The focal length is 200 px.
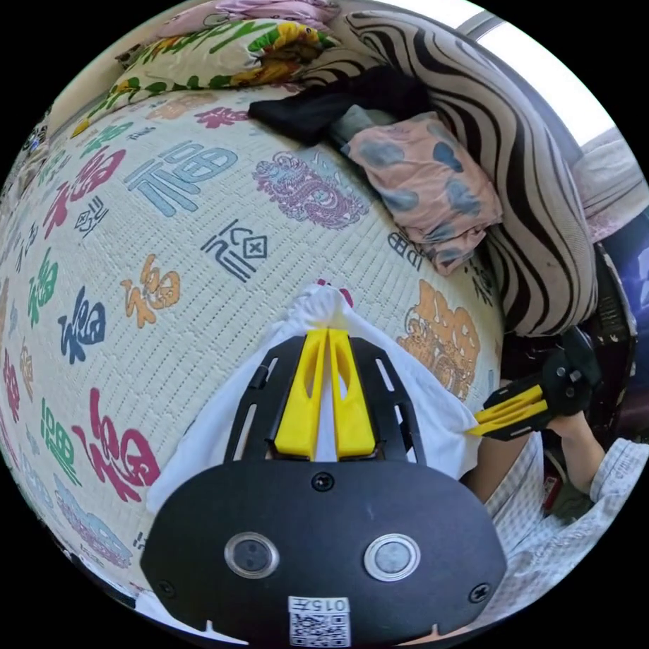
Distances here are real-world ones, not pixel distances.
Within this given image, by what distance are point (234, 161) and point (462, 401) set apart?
0.434m

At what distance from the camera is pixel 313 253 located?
19.1 cm

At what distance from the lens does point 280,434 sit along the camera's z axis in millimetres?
64

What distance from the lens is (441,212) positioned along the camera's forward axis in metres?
0.206

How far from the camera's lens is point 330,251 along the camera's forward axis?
198mm

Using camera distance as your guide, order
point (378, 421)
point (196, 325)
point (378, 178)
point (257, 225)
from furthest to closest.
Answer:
1. point (378, 178)
2. point (257, 225)
3. point (196, 325)
4. point (378, 421)

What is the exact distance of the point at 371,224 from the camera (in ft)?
0.747

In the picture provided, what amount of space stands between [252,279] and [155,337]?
98 mm

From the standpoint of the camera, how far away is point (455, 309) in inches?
9.80

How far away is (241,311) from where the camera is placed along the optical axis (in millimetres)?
158

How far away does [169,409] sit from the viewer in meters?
0.121

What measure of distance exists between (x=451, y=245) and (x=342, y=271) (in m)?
0.168

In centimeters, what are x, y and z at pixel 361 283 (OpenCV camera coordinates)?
(3.8, -4.3, 20.3)

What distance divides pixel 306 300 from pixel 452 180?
0.833 feet

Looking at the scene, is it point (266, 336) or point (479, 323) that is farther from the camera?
point (479, 323)

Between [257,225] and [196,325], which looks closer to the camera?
[196,325]

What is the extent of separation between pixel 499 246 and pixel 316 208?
1.015 feet

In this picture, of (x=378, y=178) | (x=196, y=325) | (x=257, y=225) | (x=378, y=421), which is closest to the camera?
(x=378, y=421)

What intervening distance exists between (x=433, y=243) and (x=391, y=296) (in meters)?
0.112

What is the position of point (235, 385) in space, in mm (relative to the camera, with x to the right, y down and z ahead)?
(-66, 45, 135)

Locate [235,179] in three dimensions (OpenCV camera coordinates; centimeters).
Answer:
(-10.4, -16.8, 18.0)

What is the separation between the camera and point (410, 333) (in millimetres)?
210
